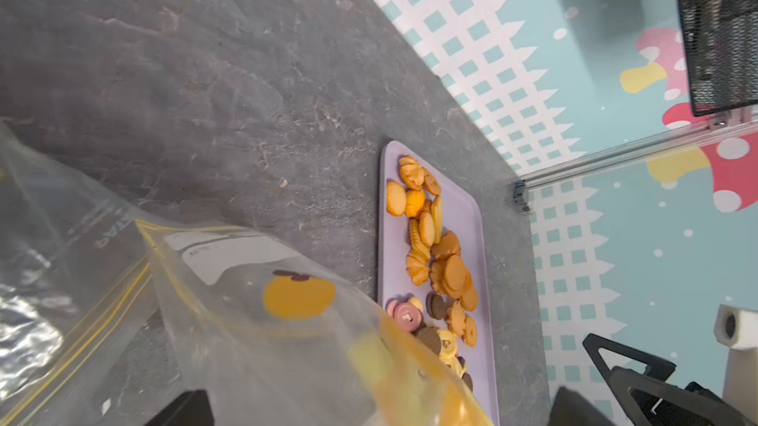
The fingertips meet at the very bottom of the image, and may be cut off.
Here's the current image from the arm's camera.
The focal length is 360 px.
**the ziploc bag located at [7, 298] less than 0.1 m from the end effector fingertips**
no

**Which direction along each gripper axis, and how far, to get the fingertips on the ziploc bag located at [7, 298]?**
left by 0.182 m, down by 0.028 m, forward by 0.076 m

